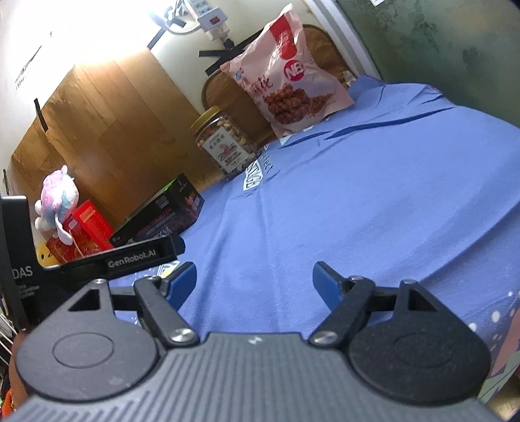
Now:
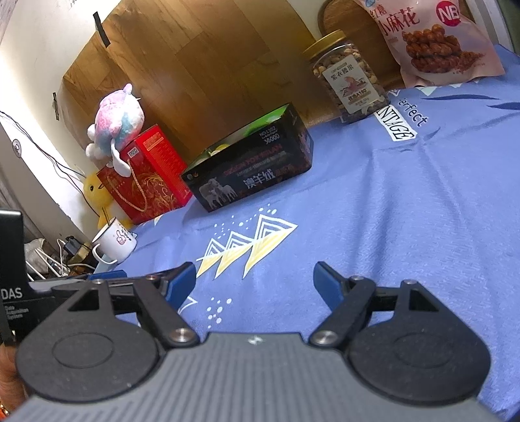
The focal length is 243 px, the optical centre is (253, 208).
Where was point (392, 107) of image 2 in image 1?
[256, 161]
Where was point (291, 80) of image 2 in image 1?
[186, 153]
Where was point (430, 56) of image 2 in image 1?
[286, 110]
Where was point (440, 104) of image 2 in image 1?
[287, 150]
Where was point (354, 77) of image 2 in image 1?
[226, 143]
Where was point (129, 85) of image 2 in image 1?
[65, 166]
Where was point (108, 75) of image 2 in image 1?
[48, 157]
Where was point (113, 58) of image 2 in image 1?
[51, 142]
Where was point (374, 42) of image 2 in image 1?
[247, 108]
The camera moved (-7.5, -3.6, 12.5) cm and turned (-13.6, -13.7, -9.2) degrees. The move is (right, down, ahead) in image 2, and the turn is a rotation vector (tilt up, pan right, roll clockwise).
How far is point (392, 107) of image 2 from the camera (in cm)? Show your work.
In image 1: (256, 161)
Lens distortion: too large to triangulate
Estimated depth: about 30.6 cm
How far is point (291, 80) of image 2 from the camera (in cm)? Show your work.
In image 1: (186, 153)
Lens distortion: too large to triangulate
Estimated depth: about 44.9 cm
